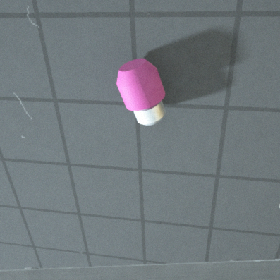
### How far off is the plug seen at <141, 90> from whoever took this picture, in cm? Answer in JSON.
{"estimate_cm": 17.3}

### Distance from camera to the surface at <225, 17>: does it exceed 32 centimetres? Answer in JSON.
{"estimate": false}

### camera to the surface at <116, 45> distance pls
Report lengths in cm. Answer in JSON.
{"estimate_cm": 18.5}

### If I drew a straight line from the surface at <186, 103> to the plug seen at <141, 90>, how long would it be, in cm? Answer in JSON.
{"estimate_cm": 3.9}

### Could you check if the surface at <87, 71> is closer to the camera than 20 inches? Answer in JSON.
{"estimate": true}

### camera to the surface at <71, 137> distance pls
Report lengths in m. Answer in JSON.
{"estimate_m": 0.230}

